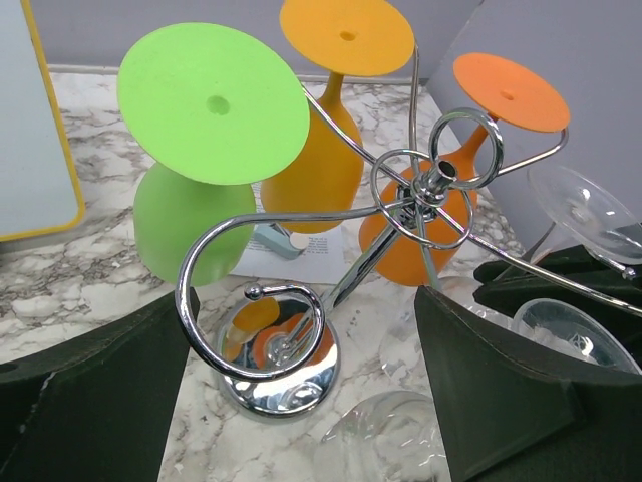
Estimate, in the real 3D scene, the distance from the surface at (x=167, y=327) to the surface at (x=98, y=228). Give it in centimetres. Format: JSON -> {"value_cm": 39.6}
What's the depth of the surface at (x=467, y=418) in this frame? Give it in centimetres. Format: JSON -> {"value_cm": 9.8}
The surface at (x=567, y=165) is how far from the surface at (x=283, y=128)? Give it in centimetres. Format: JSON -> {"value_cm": 65.2}
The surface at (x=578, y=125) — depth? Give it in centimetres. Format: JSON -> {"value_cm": 62.7}
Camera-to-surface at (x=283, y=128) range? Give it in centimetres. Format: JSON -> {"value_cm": 16.5}
